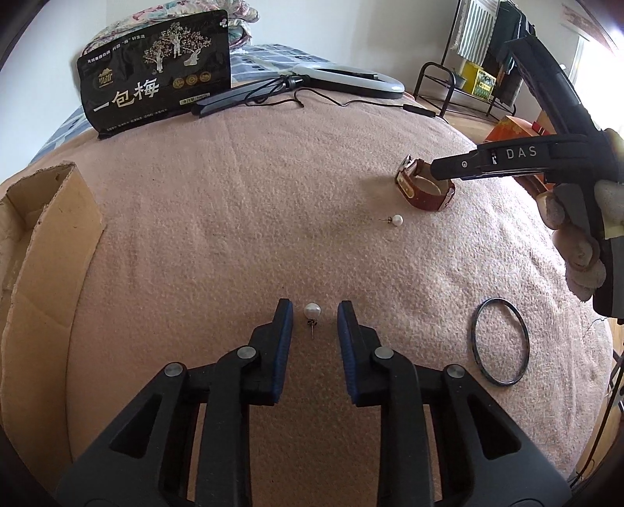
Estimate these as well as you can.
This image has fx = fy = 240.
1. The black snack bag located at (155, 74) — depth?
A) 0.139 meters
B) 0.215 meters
B)
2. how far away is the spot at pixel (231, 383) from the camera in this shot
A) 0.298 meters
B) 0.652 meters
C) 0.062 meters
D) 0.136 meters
C)
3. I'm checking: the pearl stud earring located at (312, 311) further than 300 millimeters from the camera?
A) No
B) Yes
A)
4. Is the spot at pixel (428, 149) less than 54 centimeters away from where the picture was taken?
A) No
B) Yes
B)
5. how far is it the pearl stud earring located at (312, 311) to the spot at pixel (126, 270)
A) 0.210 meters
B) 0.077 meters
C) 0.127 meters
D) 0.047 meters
C)
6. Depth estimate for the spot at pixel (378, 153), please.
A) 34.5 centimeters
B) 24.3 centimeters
B)
